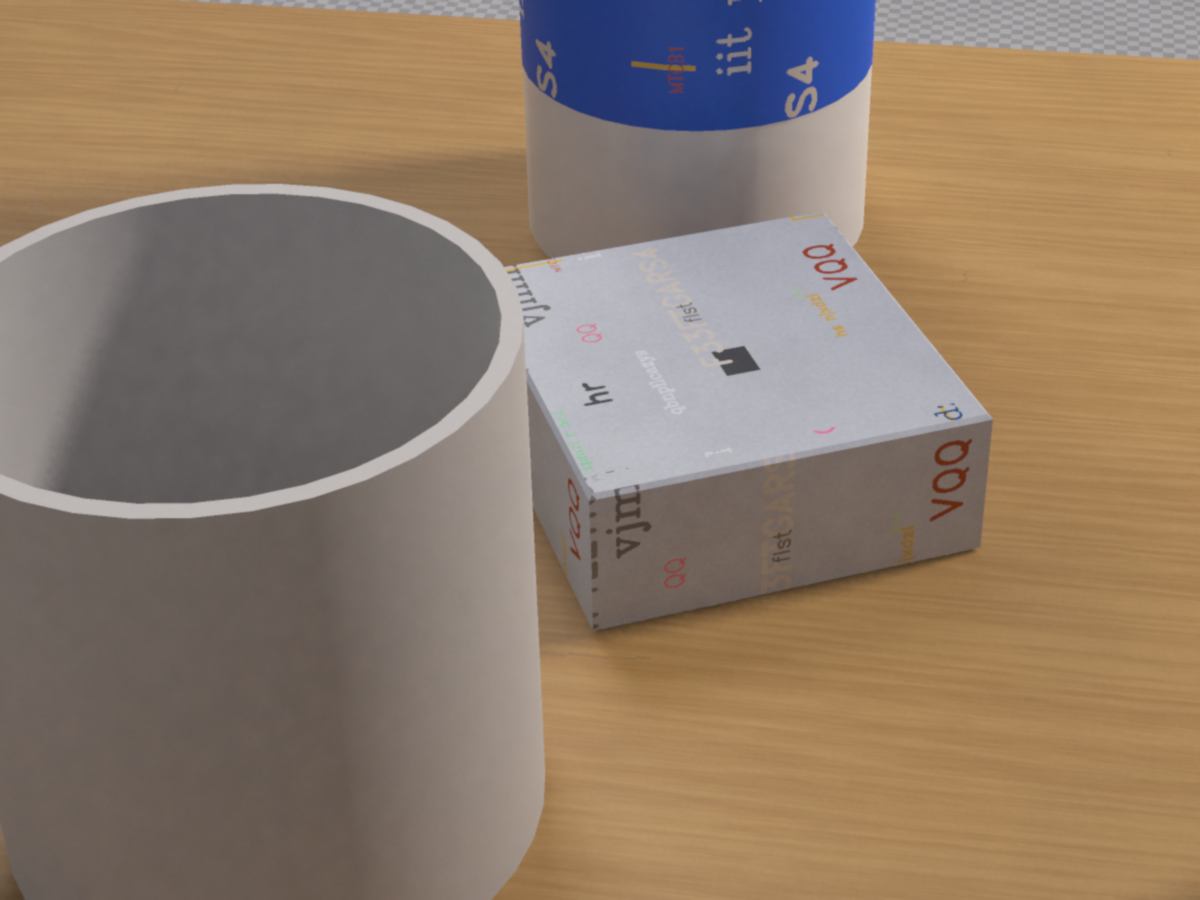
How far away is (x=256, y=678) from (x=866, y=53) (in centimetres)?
23.5

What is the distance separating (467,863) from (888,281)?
19.9cm

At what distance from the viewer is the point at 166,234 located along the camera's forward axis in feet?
1.11

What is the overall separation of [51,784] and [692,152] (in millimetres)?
206

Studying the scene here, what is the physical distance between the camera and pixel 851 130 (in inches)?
18.56

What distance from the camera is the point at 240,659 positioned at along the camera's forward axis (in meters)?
0.28

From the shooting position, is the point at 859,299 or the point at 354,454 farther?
the point at 859,299

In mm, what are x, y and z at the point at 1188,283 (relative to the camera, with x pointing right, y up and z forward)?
(126, 36, 476)

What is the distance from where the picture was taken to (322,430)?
362mm

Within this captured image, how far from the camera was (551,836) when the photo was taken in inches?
13.61

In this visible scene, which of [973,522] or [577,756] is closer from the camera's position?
[577,756]

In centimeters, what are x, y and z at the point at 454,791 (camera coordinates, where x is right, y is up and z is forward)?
(-2.1, -4.8, 31.6)

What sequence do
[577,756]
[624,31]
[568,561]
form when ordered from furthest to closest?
1. [624,31]
2. [568,561]
3. [577,756]

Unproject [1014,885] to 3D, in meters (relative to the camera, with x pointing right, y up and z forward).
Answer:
(0.062, -0.066, 0.335)

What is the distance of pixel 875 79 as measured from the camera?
0.56 m

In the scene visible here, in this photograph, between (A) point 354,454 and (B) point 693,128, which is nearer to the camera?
(A) point 354,454

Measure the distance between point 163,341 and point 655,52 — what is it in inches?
5.43

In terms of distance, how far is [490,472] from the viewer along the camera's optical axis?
0.30 m

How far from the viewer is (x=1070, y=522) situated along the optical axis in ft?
1.34

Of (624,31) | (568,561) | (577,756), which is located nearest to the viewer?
(577,756)

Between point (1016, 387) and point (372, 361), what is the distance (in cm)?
15.2

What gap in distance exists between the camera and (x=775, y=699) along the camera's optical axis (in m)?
0.37

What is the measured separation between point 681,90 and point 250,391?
0.13 m
